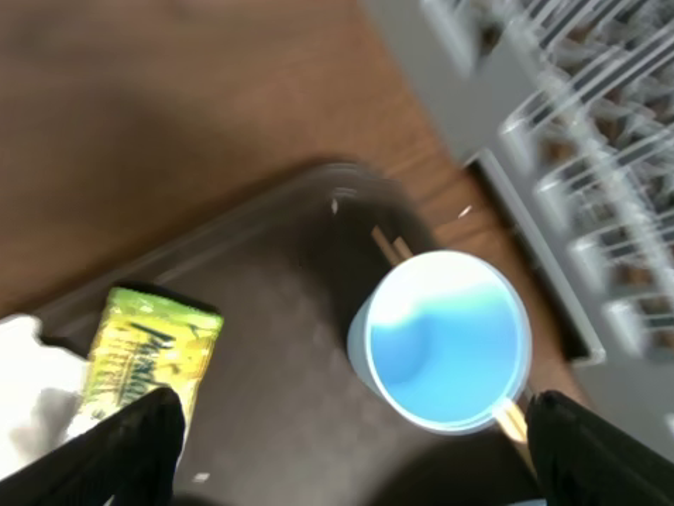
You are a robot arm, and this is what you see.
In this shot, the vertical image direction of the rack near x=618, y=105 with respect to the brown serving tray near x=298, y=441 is up.
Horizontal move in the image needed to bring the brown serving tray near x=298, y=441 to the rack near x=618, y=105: right.
